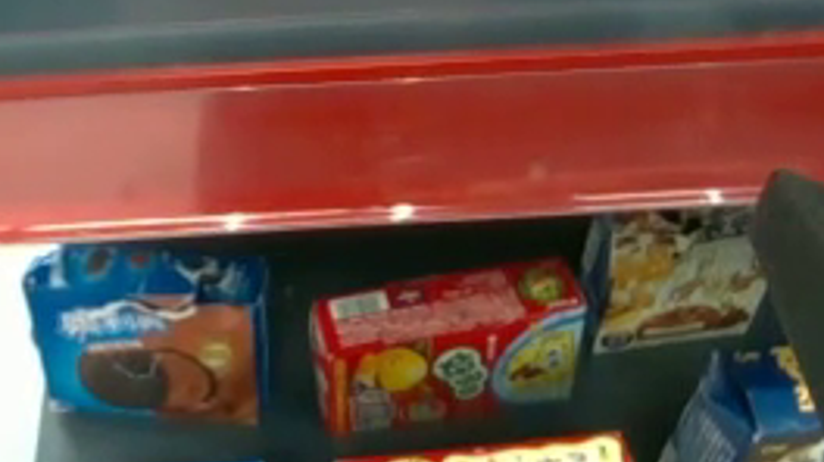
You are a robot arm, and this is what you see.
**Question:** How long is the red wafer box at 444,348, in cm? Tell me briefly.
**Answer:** About 15.1cm, I think.

